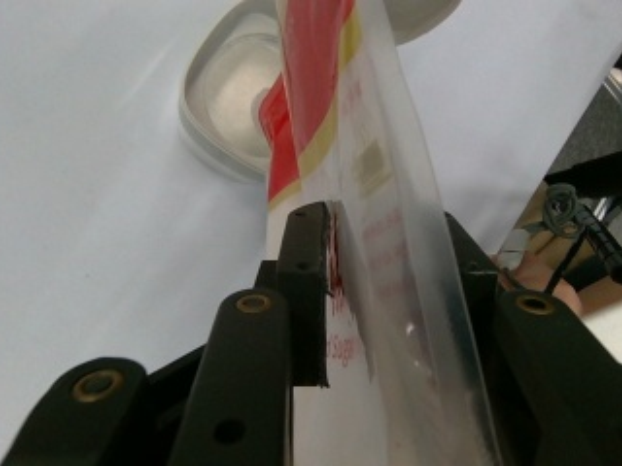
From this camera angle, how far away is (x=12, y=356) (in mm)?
265

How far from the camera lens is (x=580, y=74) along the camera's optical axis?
0.38 metres

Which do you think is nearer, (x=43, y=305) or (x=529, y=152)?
(x=43, y=305)

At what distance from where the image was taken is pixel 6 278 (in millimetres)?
260

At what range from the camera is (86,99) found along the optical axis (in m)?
0.26

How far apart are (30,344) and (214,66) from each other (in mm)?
207

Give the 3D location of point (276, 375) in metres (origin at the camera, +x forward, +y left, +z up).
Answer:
(0.061, 0.005, -0.020)

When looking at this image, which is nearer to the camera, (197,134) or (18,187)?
(197,134)

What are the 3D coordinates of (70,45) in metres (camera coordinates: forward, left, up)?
(0.259, 0.146, 0.114)

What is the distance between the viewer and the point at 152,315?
28.7cm

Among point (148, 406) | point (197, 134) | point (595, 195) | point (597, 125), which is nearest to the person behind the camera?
point (148, 406)

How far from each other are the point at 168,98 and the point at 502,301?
0.26m

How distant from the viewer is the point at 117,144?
27.2 centimetres

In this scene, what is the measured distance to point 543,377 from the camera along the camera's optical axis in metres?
0.06

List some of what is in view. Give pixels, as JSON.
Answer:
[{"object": "tub", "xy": [230, 103]}]

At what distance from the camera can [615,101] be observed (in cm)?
130.1

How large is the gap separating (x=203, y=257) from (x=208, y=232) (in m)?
0.02

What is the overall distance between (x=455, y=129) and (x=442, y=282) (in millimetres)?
298
